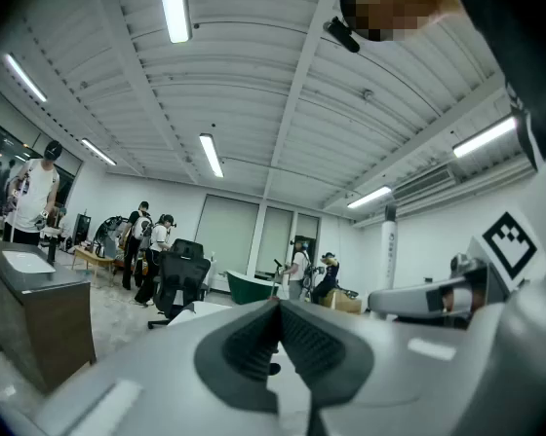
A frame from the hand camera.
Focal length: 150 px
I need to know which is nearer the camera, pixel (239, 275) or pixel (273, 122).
Looks like pixel (273, 122).
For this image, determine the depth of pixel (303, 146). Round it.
Approximately 2.2m.
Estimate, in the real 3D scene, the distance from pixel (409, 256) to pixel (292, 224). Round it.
That's roughly 3.0m.
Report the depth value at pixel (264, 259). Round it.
Roughly 3.8m.
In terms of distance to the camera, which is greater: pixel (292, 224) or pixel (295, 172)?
I think pixel (292, 224).
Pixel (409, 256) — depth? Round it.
Pixel (409, 256) sits about 2.5m away.
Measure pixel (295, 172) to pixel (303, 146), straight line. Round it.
I'd say 0.5m.
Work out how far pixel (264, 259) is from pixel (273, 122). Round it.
The distance is about 3.1m.
